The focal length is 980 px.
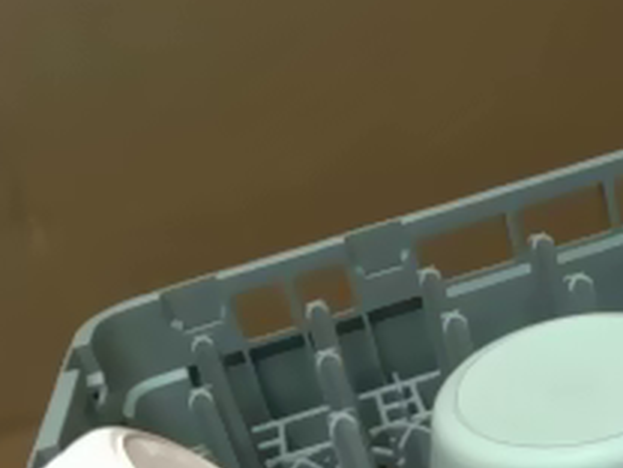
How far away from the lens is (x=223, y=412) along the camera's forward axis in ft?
1.50

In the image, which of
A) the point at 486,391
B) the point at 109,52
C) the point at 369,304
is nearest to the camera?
the point at 486,391

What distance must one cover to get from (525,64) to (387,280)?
17.6 cm

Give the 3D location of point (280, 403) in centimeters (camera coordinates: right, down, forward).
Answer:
(-1.5, 8.8, 50.2)

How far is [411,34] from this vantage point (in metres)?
0.57

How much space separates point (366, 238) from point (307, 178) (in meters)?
0.12

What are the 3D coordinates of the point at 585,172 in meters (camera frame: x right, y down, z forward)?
(0.137, -0.030, 0.477)

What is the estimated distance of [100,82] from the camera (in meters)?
0.57

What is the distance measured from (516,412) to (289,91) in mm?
322

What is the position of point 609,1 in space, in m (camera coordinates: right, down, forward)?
(0.174, -0.134, 0.564)

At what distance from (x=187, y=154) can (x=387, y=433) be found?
0.22m

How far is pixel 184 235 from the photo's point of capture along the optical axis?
60.5cm

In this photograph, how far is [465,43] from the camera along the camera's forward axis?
0.57 m

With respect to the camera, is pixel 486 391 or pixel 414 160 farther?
pixel 414 160

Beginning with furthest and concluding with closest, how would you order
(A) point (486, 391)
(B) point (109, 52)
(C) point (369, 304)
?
(B) point (109, 52) > (C) point (369, 304) > (A) point (486, 391)

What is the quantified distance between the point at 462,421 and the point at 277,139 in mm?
314

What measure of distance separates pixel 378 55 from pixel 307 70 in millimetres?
42

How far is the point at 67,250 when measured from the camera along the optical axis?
607 mm

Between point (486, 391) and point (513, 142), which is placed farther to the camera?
point (513, 142)

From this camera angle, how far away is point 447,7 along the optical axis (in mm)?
564

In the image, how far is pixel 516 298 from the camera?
0.48m

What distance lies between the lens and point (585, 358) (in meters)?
0.31
